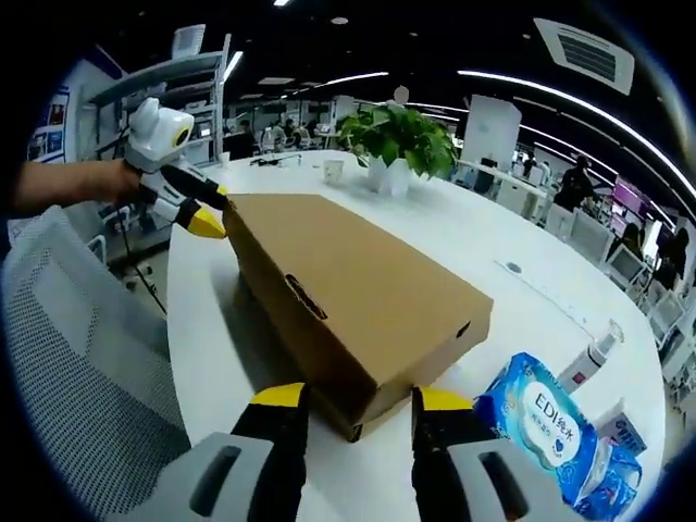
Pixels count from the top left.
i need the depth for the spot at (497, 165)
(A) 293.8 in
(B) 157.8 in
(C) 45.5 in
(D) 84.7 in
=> (B)
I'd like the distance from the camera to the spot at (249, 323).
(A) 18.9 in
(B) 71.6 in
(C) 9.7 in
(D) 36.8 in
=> (C)
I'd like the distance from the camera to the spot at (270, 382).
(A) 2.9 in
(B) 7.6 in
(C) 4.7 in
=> (B)
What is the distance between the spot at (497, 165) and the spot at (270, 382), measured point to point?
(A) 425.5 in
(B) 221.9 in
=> (B)
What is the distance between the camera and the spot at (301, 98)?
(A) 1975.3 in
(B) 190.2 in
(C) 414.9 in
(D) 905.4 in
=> (B)
